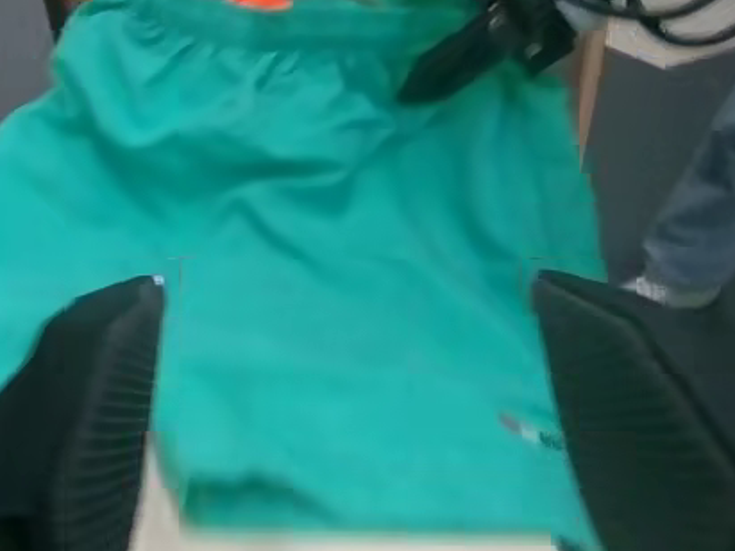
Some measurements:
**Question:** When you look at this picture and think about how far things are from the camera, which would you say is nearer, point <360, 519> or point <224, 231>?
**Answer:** point <360, 519>

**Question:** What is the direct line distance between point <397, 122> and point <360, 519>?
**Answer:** 235 mm

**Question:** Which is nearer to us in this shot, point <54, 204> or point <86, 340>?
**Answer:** point <86, 340>

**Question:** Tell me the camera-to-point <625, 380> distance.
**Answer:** 81 mm

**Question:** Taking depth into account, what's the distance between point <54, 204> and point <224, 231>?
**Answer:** 104 mm

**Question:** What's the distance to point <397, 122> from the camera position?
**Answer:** 426 mm

